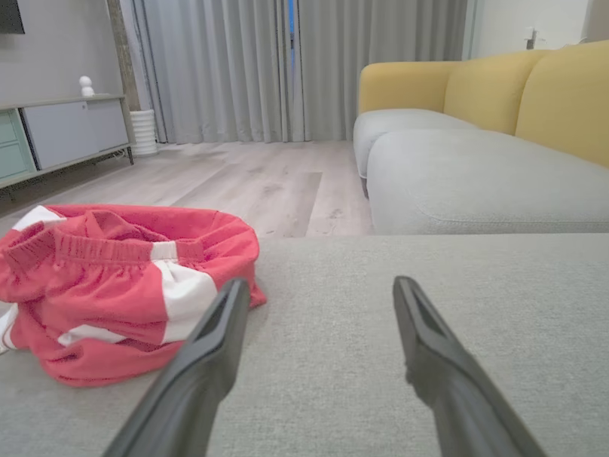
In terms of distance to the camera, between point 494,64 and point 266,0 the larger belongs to point 266,0.
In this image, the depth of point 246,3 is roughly 3.36 m.
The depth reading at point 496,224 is 0.61 m.
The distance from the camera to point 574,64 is 1.17 m.
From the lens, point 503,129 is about 1.62 m away.
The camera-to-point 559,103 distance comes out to 1.22 m.
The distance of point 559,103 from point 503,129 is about 0.40 m.
